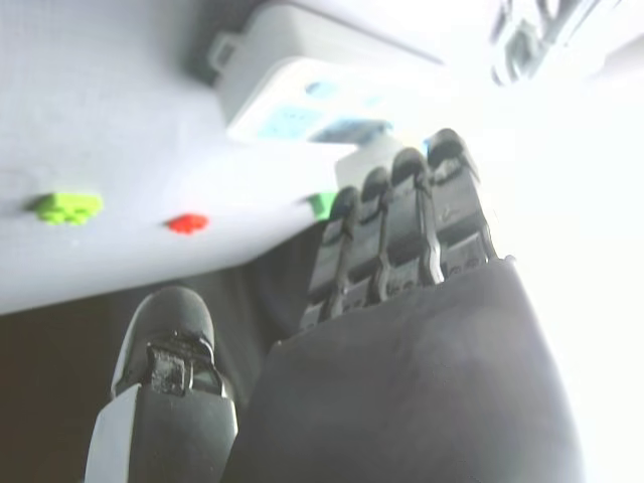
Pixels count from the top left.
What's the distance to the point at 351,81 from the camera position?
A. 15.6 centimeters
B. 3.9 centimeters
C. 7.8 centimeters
A.
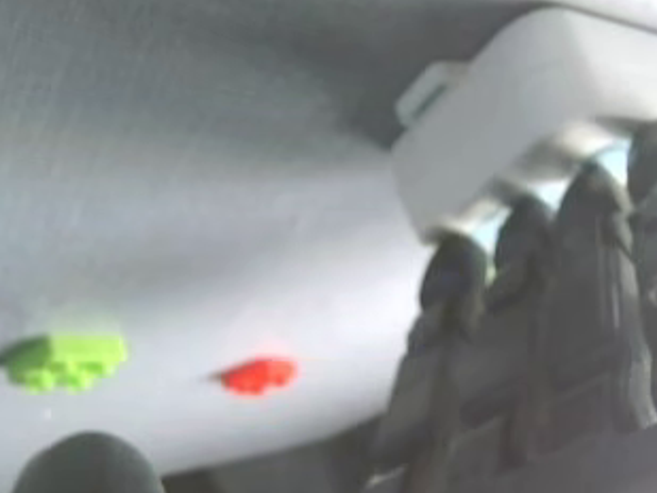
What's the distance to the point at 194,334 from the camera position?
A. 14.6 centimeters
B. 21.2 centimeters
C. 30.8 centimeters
C.
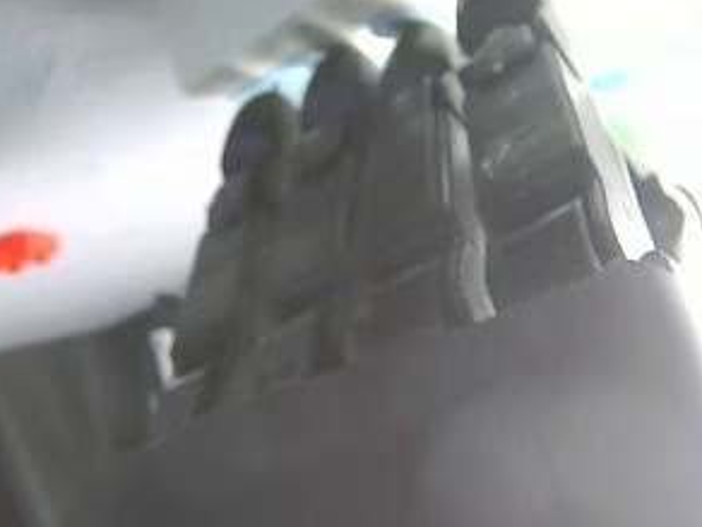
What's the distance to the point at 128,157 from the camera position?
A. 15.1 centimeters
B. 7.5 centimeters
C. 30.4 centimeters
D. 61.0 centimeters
C.
